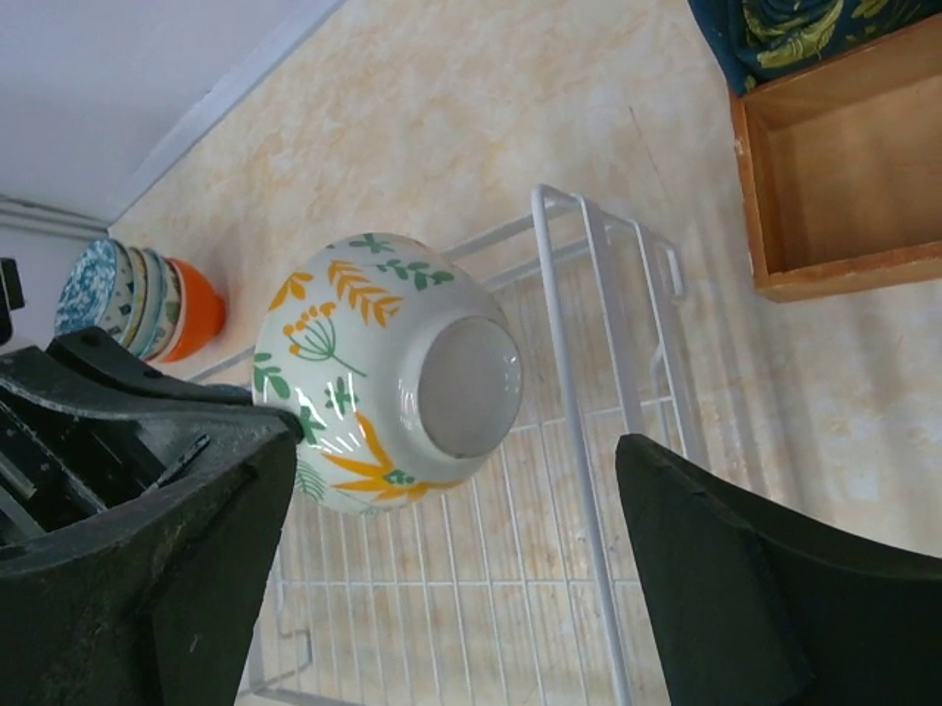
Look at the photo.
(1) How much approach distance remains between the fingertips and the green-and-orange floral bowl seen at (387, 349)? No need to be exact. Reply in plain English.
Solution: That'd be 5 cm.
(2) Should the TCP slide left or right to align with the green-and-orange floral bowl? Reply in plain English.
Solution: Left, no doubt.
